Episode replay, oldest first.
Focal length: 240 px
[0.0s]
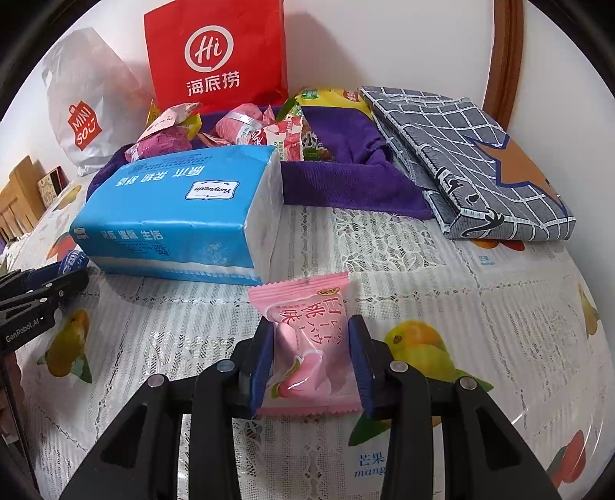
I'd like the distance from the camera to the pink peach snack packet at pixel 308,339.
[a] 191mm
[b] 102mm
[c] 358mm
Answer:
[b] 102mm
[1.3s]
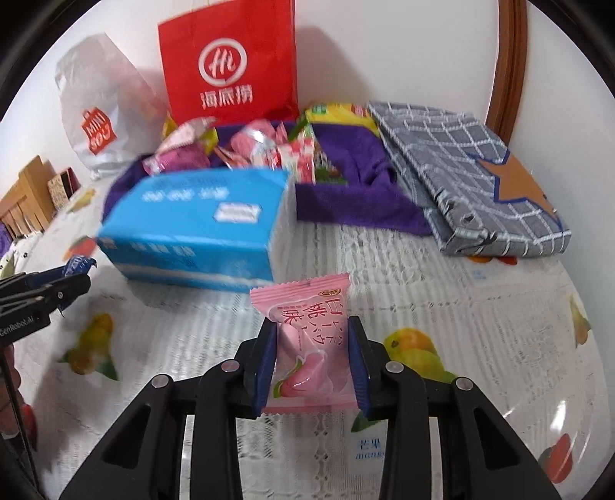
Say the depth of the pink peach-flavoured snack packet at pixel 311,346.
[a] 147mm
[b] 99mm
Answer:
[b] 99mm
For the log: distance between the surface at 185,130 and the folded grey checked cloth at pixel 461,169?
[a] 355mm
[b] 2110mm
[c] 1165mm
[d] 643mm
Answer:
[a] 355mm
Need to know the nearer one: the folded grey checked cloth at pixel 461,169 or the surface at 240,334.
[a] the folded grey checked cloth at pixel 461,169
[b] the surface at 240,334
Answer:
[b] the surface at 240,334
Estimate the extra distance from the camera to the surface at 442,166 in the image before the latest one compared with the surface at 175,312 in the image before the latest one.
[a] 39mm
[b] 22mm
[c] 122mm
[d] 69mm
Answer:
[a] 39mm
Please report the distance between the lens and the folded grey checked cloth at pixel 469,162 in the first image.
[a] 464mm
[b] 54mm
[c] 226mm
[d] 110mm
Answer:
[c] 226mm
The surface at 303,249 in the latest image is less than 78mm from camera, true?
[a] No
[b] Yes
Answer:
[a] No
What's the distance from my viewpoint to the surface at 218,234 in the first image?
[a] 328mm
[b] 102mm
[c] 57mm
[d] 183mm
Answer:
[b] 102mm
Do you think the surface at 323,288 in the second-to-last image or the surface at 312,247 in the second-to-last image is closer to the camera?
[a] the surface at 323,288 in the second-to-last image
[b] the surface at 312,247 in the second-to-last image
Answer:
[a] the surface at 323,288 in the second-to-last image
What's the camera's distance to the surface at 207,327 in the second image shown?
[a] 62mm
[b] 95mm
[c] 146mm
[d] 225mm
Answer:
[c] 146mm
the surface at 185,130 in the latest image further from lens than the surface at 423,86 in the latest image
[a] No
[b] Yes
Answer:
[a] No
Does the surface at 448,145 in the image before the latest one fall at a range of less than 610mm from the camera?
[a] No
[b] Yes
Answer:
[b] Yes
